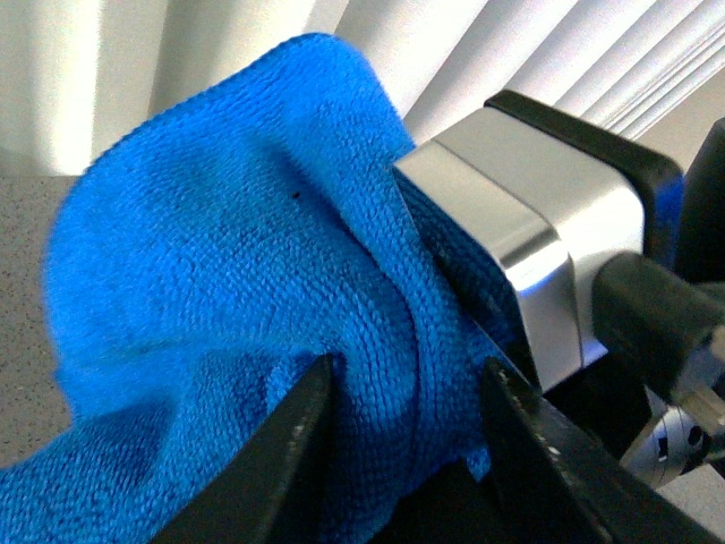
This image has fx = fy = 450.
1. What depth would a depth sensor at the camera report for the point at (119, 206)?
11.7 cm
2. Compare the towel at (228, 285) with the point at (491, 181): which one is closer to the camera?
the point at (491, 181)
3. Estimate depth: the point at (509, 359).
9.2 cm
4. Find the depth of the point at (113, 175).
11.7 cm
5. Say the depth of the point at (392, 390).
9.0 cm
6. Along the viewing direction, how far away is the point at (376, 251)?
10.0 cm
